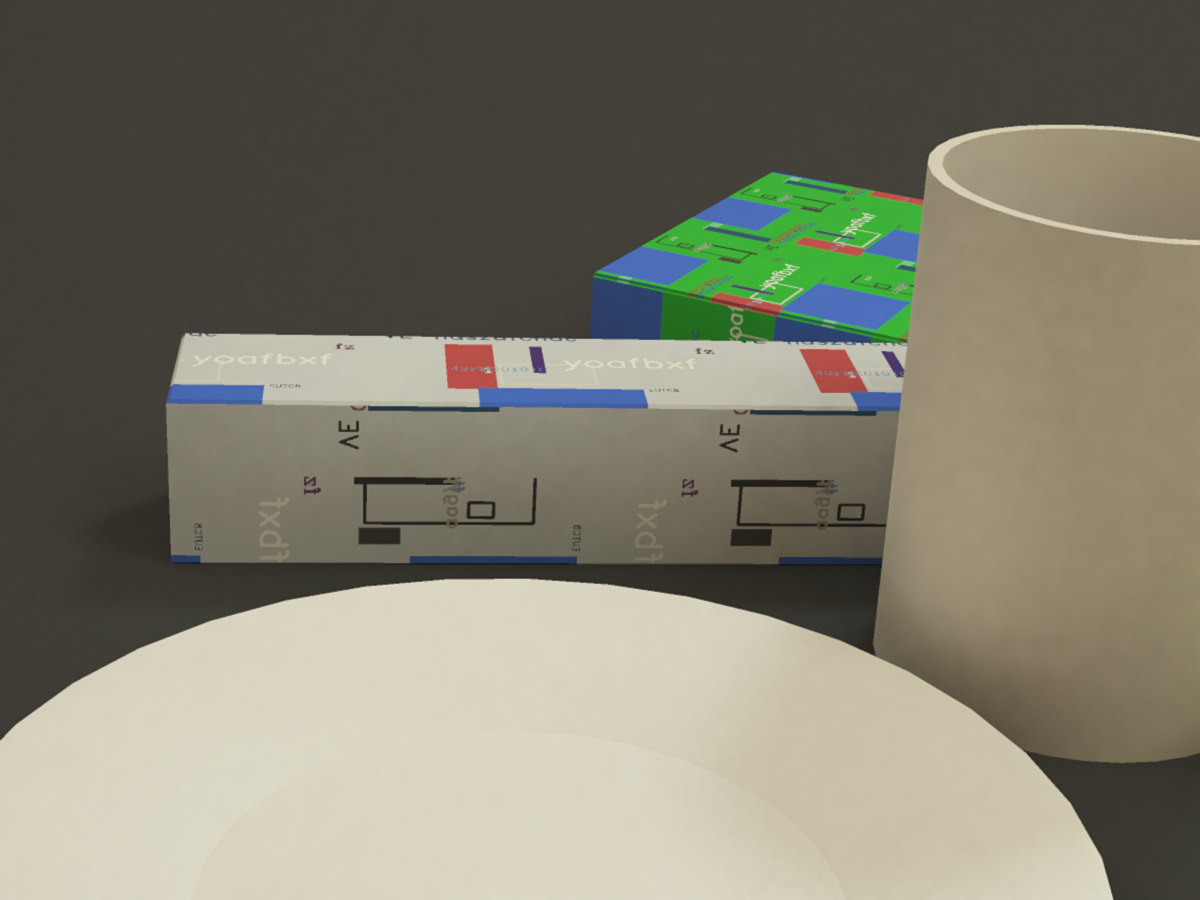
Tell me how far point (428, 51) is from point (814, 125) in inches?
7.85

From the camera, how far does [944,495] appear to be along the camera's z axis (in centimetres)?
44.1

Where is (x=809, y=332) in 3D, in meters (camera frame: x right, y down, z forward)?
(0.058, -0.033, 0.597)

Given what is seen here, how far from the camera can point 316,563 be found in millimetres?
508

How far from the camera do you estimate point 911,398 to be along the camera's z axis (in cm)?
45.0

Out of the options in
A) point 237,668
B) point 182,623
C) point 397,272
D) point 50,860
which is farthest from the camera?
point 397,272

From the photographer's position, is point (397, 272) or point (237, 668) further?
point (397, 272)

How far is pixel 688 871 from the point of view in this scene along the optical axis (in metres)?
0.392

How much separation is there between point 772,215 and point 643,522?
7.96 inches

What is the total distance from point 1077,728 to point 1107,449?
6.2 cm

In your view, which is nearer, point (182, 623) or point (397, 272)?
point (182, 623)

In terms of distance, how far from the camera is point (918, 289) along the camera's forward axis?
1.460 ft

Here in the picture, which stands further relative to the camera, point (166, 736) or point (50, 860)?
point (166, 736)

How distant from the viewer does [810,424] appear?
0.505 metres

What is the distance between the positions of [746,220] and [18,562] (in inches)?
10.75

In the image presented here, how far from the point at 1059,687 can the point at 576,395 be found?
13.4 cm

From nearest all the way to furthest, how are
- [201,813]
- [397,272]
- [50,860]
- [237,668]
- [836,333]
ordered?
1. [50,860]
2. [201,813]
3. [237,668]
4. [836,333]
5. [397,272]

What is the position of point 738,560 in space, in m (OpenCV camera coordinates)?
(0.033, 0.027, 0.517)

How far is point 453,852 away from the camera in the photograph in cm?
39.4

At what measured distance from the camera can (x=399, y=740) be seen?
16.88 inches

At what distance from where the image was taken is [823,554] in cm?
51.9

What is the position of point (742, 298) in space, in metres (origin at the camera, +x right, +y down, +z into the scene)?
(0.041, -0.043, 0.609)

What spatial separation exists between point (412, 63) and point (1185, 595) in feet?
2.031
